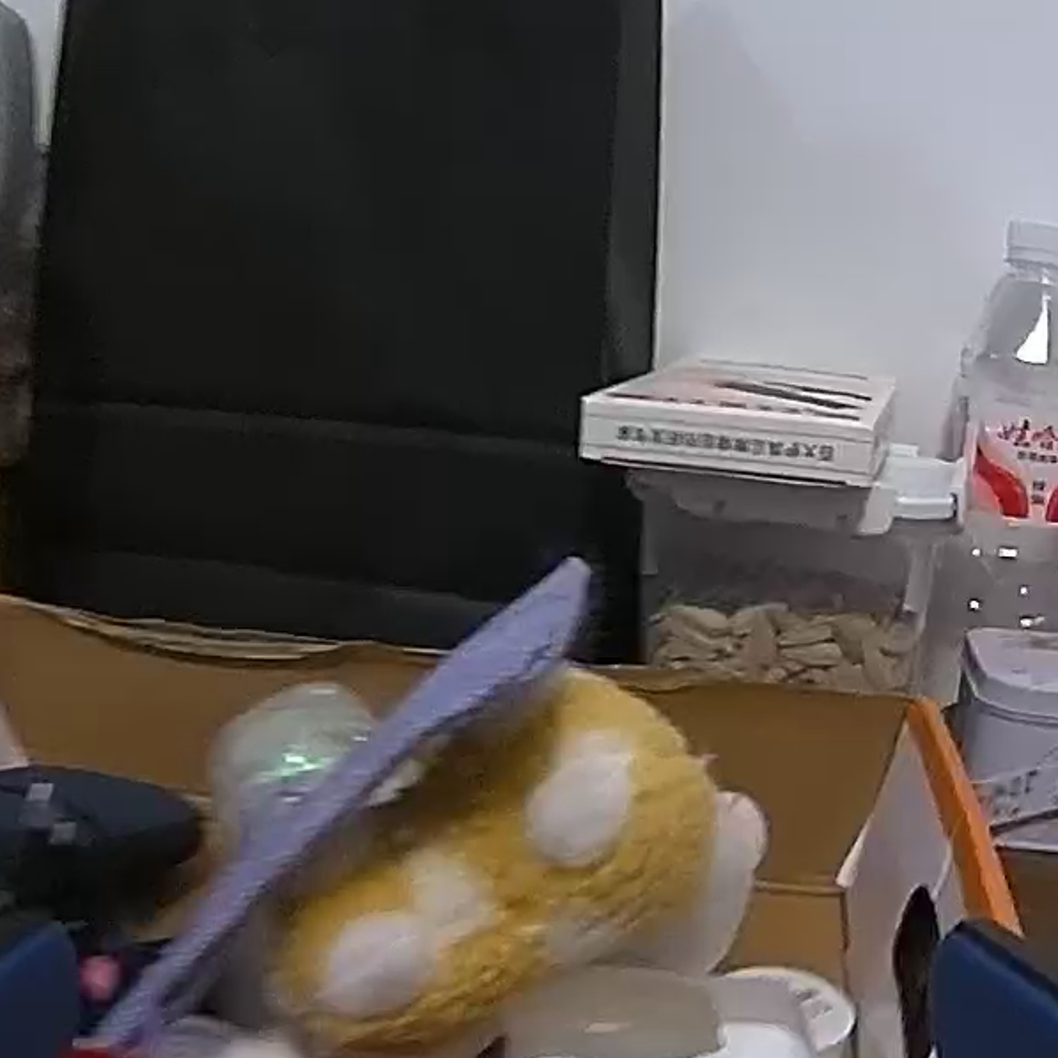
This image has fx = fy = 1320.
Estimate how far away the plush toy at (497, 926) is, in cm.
26.8
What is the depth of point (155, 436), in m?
0.524
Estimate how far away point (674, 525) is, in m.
0.462
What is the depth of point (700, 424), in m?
0.418
